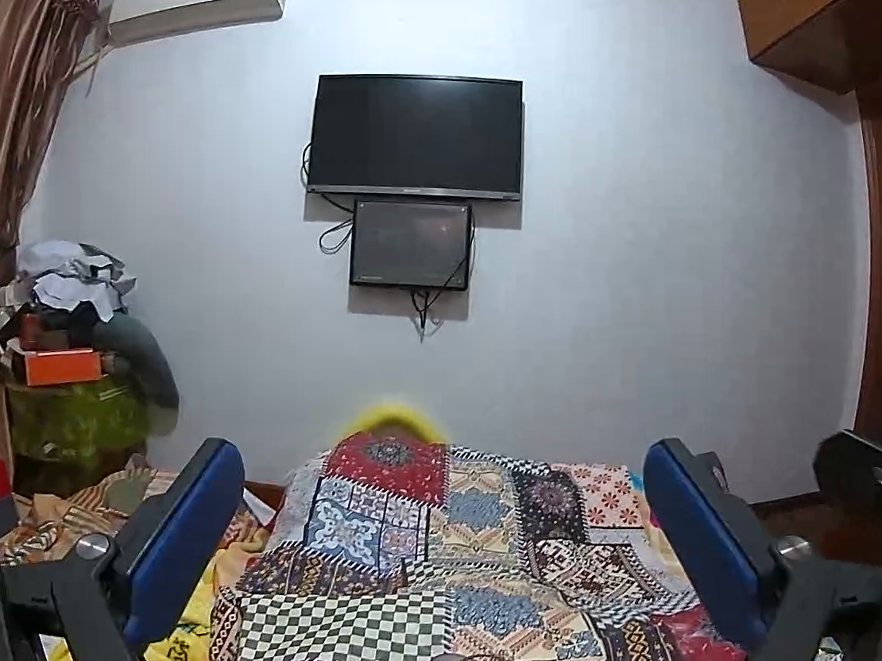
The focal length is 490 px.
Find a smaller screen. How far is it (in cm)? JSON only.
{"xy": [411, 243], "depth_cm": 161.6}
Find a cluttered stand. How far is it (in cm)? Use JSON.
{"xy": [74, 366], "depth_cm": 124.0}
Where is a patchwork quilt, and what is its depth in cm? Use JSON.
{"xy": [364, 557], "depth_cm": 71.7}
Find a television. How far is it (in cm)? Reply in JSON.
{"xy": [417, 137], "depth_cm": 160.2}
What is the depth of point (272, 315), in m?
1.69
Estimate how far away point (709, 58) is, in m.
1.66
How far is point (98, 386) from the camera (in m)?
1.35
